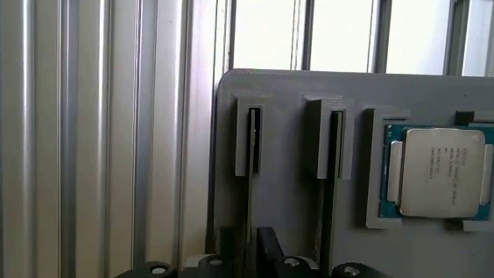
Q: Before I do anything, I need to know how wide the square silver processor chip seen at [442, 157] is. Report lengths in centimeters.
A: 3.9
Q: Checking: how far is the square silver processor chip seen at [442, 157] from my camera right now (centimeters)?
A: 16.0
